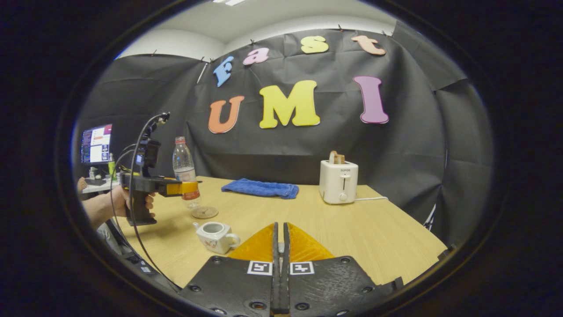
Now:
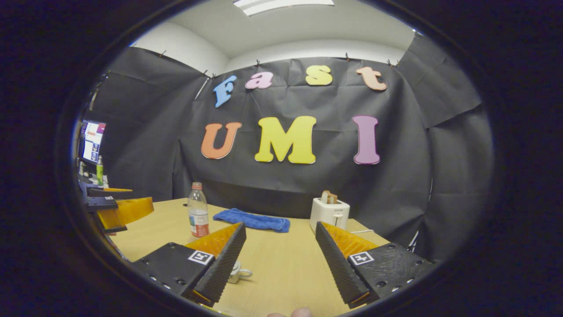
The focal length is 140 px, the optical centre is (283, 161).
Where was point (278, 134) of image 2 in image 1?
[280, 100]
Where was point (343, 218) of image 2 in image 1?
[352, 180]
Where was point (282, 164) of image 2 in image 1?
[286, 129]
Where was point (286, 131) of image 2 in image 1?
[287, 96]
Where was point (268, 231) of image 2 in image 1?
[274, 198]
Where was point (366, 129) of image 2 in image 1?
[369, 89]
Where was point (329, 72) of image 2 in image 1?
[324, 41]
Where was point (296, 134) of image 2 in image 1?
[298, 98]
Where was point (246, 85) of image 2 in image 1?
[244, 62]
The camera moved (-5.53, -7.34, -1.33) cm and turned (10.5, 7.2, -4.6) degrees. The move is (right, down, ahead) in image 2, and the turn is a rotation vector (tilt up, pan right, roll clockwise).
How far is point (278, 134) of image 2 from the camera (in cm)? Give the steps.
Match in image 1: (280, 100)
Lens distortion: too large to triangulate
Estimated depth ≈ 77.5 cm
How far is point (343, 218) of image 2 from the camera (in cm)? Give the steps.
Match in image 1: (352, 180)
Lens distortion: too large to triangulate
Estimated depth ≈ 43.8 cm
